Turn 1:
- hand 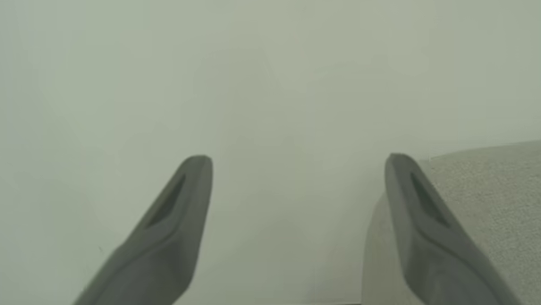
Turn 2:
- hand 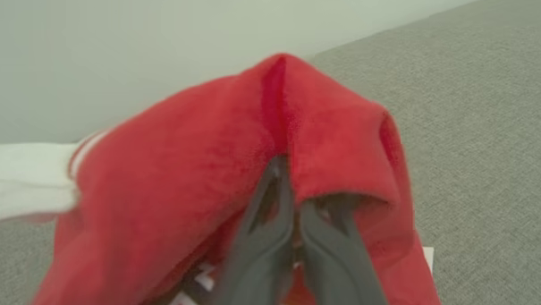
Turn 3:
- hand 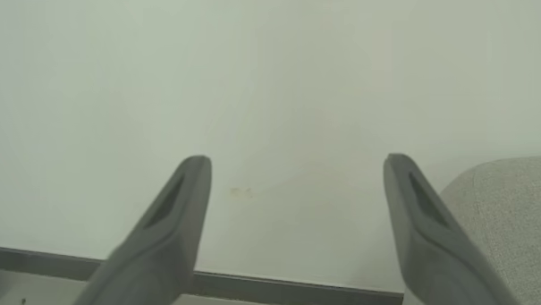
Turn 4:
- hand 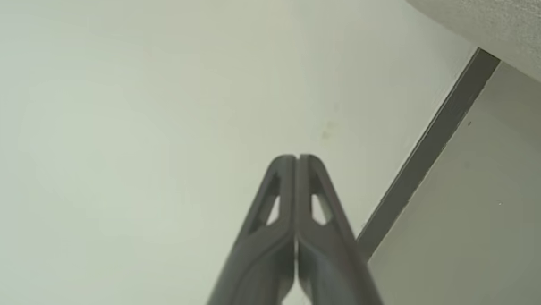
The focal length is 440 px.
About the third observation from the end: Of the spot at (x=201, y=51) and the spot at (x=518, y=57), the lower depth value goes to the spot at (x=518, y=57).
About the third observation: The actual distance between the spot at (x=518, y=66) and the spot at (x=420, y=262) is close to 17.1in.
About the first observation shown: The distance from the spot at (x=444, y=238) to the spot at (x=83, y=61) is 19.9in.
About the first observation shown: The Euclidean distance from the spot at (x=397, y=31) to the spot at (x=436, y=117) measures 4.4in.
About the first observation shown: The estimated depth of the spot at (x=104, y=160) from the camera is 22.2in.
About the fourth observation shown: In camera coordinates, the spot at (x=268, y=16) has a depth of 22.8in.
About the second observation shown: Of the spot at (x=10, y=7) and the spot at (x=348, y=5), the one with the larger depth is the spot at (x=348, y=5).
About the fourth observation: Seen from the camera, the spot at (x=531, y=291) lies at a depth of 20.2in.
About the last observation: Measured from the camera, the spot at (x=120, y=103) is 24.7in away.
